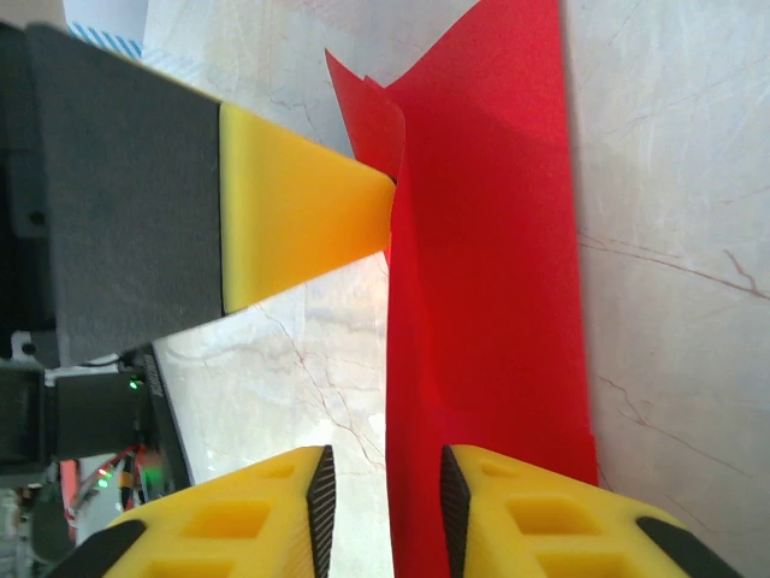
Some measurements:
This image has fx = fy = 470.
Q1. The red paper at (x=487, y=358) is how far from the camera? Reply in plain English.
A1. It's 11.1 centimeters away.

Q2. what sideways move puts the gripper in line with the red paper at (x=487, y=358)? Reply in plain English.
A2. For the red paper at (x=487, y=358): 2.4 centimeters right.

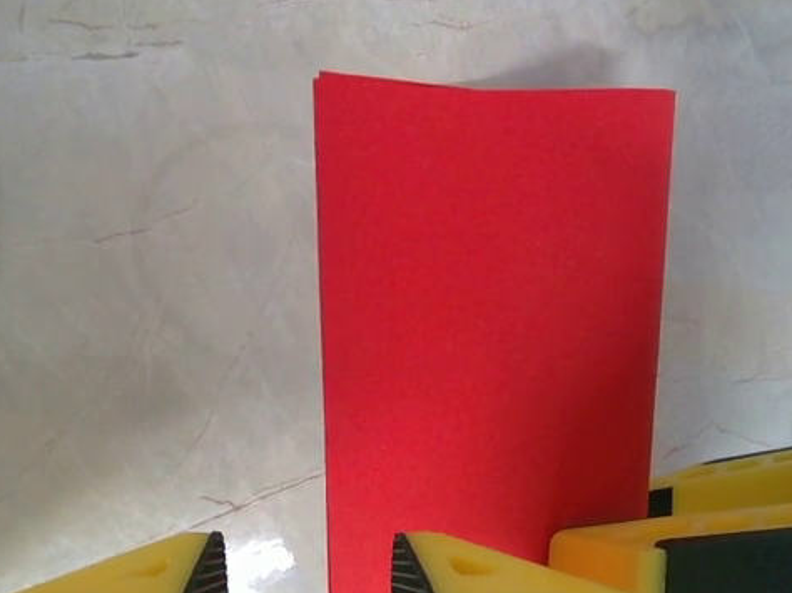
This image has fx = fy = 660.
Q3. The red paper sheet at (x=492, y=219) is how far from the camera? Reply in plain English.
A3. It's 14.5 centimeters away.

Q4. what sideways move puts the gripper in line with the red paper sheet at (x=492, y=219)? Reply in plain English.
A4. For the red paper sheet at (x=492, y=219): 4.1 centimeters right.

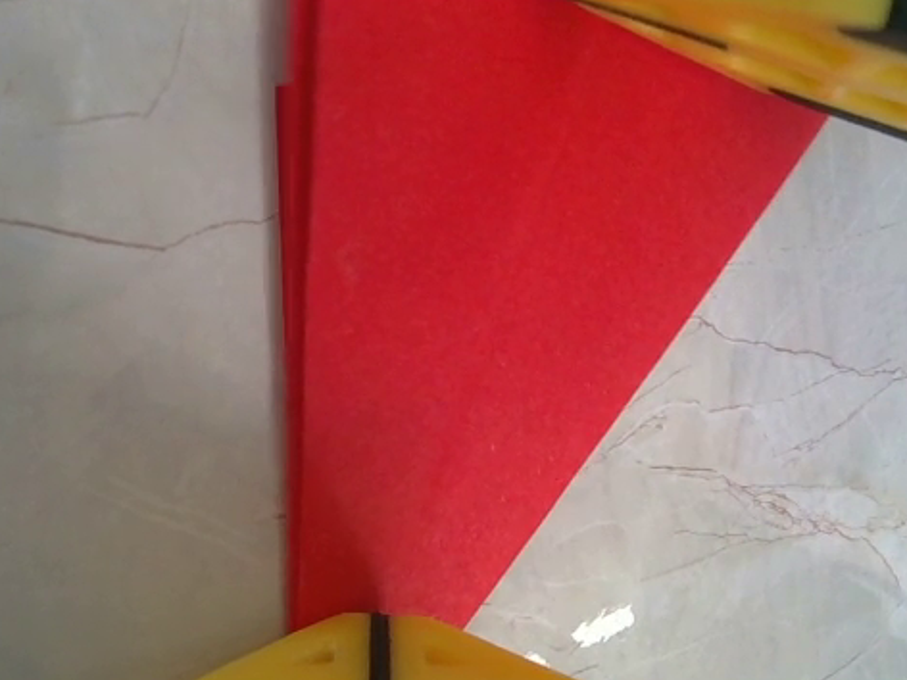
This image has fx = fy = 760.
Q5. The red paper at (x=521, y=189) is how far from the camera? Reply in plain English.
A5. It's 9.1 centimeters away.

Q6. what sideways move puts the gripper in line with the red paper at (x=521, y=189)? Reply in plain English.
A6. For the red paper at (x=521, y=189): 1.7 centimeters right.

